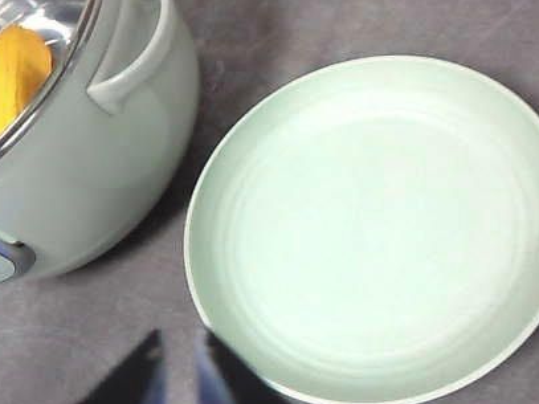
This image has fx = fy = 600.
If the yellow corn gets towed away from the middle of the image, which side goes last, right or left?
right
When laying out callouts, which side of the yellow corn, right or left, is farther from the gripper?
left
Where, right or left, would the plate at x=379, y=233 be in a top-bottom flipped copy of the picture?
right
